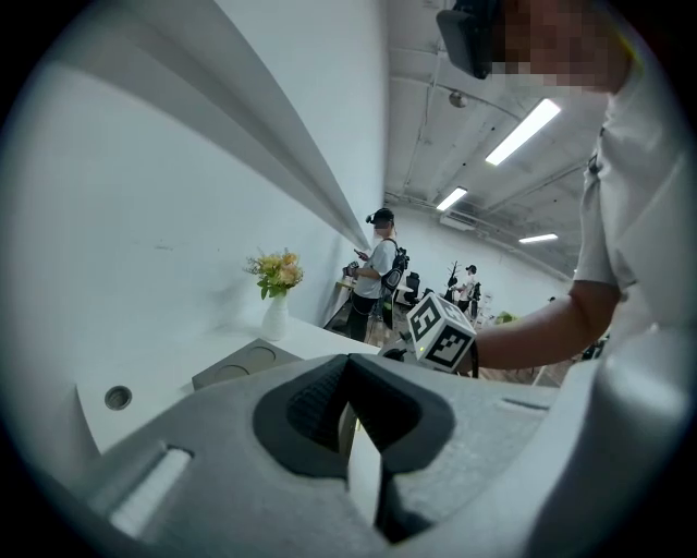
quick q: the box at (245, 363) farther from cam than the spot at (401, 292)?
no

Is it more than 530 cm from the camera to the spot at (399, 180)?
no

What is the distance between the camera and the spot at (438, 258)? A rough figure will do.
4.38 m or so.

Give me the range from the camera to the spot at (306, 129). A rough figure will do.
About 0.41 m from the camera.

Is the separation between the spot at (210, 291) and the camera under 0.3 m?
no

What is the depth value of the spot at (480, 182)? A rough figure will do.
Depth: 2.55 m.

